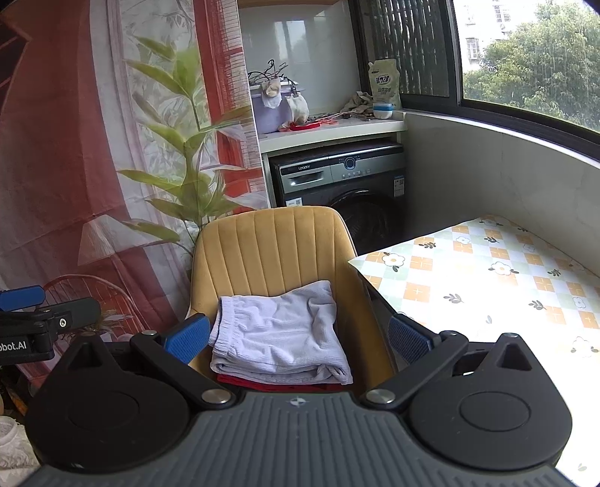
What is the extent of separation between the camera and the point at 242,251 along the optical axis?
2.344 feet

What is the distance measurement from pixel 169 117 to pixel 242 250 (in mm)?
390

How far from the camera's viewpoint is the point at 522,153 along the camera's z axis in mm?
581

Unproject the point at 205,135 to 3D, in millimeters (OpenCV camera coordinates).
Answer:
(-225, -283, 641)

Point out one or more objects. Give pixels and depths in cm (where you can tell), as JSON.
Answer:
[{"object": "flower-patterned tabletop", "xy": [488, 277], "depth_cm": 50.5}, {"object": "red garment", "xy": [270, 387]}]

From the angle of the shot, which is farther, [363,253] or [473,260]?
[363,253]

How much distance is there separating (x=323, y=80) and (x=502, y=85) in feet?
3.21

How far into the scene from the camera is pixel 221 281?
2.358 feet

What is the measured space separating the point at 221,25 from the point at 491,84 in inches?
37.28

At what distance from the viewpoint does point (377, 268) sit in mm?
601

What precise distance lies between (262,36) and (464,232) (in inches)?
52.29

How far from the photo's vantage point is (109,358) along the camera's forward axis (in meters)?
0.06

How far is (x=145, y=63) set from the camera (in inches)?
19.19

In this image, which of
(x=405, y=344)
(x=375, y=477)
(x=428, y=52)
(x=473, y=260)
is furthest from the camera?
(x=428, y=52)

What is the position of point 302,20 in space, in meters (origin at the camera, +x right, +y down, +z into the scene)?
(0.037, -1.247, 1.169)

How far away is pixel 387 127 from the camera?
1070 mm

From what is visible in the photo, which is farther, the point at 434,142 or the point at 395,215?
the point at 395,215

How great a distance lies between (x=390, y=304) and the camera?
50.4 cm
